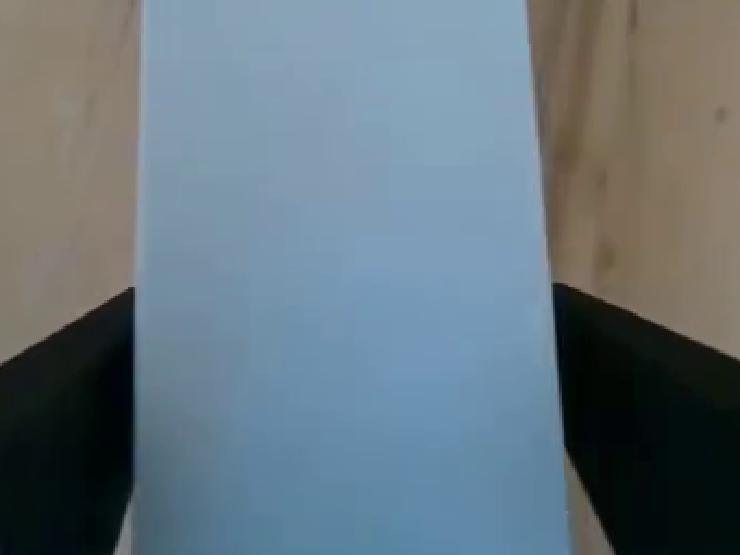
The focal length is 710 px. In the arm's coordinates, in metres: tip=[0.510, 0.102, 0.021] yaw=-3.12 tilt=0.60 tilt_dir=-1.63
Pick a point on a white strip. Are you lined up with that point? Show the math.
White strip: pixel (351, 408)
Going straight down, the gripper lands at: (354, 329)
Gap right in the picture ≈ -0.004 m
Gap up in the picture ≈ -0.011 m
Picture right, in the arm's axes = (cos(yaw), sin(yaw)) = (cos(-3.12), sin(-3.12)) = (-1.000, -0.022)
Picture up, in the arm's axes = (-sin(yaw), cos(yaw)) = (0.022, -1.000)
Move = gap right × picture right + gap up × picture up = -0.004 × (-1.000, -0.022) + (-0.011) × (0.022, -1.000) = (0.004, 0.011) m
Target = tip + move = (0.510, 0.102) + (0.004, 0.011) = (0.514, 0.113) m
Length of the move = √(0.004² + 0.011²) = 0.012 m
Lined up (within 0.02 m)? 0.012 < 0.02, so yes
